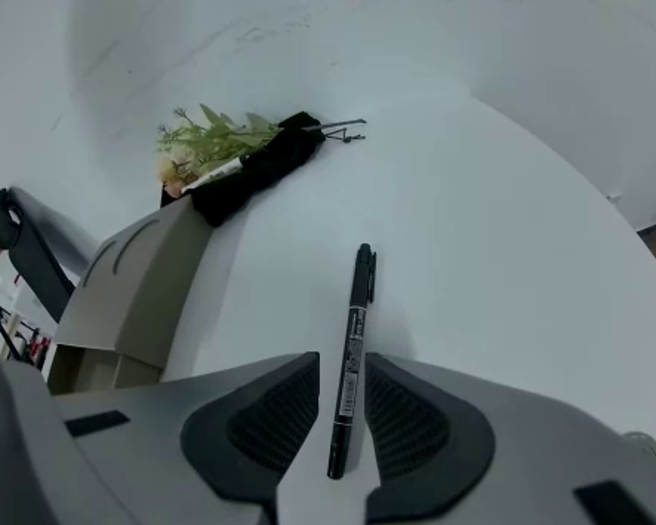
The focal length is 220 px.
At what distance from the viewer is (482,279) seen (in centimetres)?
13.5

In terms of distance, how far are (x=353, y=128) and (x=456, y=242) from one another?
261 mm

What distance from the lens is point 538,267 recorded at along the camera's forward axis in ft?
0.400

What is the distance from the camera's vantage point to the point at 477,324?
121 mm

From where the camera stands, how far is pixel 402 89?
1.001 feet

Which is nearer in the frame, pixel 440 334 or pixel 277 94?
pixel 440 334

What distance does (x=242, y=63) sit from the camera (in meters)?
0.273

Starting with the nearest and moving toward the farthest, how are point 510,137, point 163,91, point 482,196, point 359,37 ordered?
point 482,196 < point 510,137 < point 359,37 < point 163,91

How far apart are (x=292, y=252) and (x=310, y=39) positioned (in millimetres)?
334

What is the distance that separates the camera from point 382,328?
0.141 meters

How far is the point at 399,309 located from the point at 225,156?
33.1 cm

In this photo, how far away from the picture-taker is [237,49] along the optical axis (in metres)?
0.256

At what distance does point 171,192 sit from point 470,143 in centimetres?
43.2

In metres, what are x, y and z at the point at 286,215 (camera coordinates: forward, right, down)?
(0.240, -0.046, -0.051)

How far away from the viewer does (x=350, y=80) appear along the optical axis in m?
0.300

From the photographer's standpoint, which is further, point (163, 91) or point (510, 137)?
point (163, 91)

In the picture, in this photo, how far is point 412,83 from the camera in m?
0.295

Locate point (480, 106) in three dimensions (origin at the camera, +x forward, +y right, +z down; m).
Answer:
(0.262, 0.245, -0.250)

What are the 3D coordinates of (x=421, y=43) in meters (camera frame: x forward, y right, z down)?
(0.240, 0.144, -0.345)

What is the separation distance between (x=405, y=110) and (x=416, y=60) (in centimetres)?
8.9

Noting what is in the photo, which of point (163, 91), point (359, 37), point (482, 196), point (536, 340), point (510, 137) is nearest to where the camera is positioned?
point (536, 340)

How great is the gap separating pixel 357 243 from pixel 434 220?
2.74 inches
